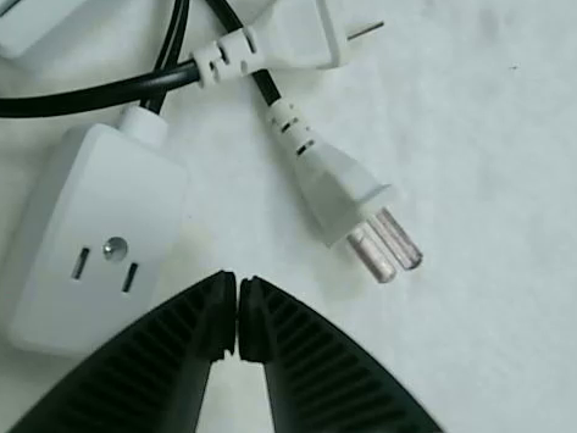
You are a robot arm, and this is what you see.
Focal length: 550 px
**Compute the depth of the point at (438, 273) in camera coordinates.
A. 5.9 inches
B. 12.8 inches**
A

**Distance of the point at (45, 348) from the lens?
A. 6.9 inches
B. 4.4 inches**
B

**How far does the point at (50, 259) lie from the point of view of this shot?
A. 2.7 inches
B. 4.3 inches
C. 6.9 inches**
B

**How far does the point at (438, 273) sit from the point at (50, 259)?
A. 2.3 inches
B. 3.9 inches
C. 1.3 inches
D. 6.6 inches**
B

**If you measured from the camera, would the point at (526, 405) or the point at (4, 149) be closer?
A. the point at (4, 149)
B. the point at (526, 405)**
A

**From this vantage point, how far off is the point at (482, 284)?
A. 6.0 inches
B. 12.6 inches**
A

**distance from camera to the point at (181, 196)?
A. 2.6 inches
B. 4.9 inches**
B

